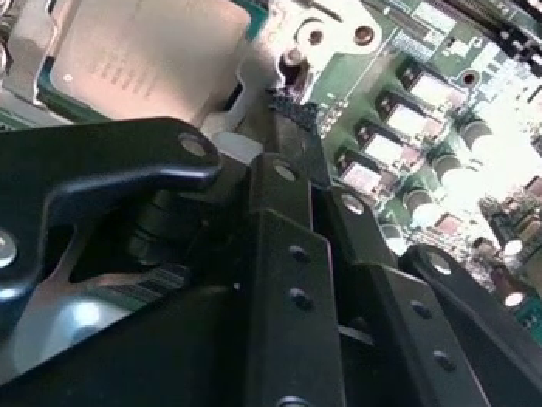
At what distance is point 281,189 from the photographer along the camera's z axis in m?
0.12

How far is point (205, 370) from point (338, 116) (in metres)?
0.11

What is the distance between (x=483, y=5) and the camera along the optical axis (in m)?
0.15

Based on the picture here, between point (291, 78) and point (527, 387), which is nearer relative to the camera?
point (527, 387)

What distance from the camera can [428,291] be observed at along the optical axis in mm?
102

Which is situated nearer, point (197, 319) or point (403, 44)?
point (197, 319)

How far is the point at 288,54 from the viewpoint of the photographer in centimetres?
15.6

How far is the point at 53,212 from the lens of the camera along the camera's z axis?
0.09 m

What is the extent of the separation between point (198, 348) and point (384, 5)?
0.11 m

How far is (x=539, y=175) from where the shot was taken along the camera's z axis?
0.18 metres

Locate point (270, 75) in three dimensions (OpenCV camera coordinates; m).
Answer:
(0.000, -0.033, 0.155)

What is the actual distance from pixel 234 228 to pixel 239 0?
0.07 m

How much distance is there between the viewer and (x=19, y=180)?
0.08 meters

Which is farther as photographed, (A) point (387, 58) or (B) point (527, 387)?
(A) point (387, 58)

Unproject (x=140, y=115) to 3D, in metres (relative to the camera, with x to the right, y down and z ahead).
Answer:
(-0.034, -0.023, 0.158)

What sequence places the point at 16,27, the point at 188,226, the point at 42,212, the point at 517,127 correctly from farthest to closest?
the point at 517,127, the point at 16,27, the point at 188,226, the point at 42,212

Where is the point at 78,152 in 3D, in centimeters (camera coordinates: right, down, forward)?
(-3.1, -0.8, 9.6)

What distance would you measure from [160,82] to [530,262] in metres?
0.13

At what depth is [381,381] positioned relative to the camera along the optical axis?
3.43 inches

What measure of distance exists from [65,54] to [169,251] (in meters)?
0.07

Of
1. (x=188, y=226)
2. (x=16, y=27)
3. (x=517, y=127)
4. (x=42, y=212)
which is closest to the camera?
(x=42, y=212)

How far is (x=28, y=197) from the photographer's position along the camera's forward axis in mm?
82

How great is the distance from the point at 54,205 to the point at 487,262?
0.16m
